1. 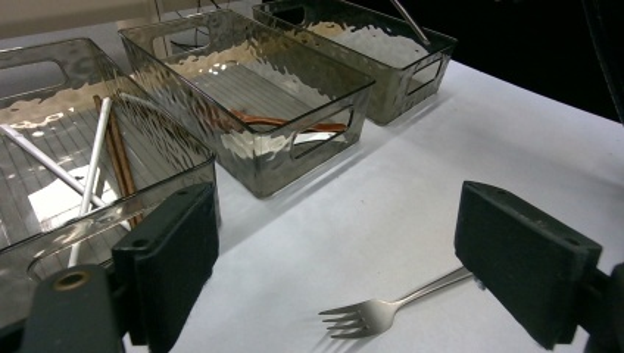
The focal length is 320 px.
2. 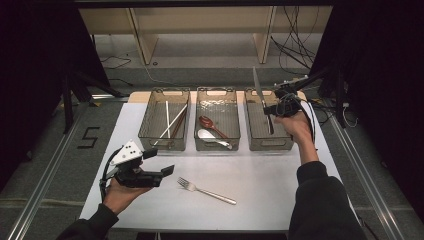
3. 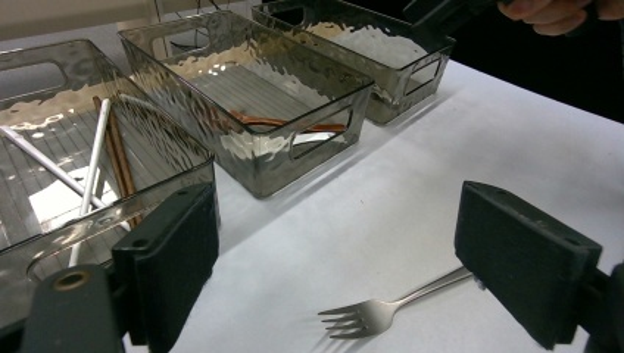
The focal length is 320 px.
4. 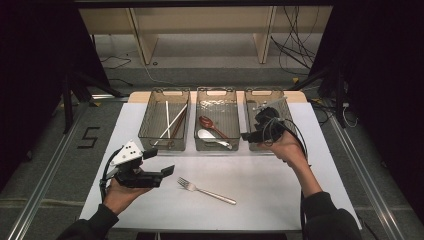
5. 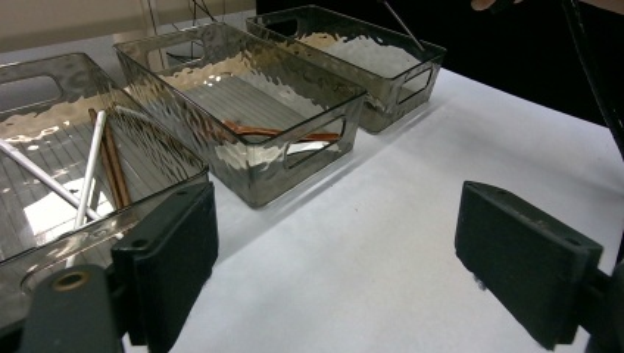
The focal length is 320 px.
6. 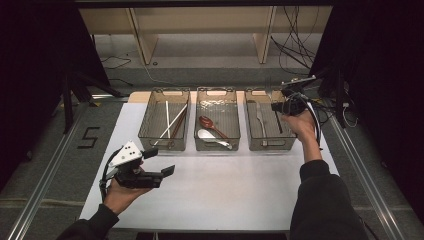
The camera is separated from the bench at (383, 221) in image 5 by 0.302 metres.
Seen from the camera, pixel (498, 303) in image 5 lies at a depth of 0.249 metres.
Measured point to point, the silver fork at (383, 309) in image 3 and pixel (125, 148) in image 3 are 0.292 metres apart.
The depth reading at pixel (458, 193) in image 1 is 0.328 metres.
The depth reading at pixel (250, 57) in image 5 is 0.443 metres.
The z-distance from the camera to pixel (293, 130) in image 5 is 0.268 metres.
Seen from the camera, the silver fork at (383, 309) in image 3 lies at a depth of 0.232 metres.
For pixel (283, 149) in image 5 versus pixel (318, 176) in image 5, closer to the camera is pixel (283, 149) in image 5.
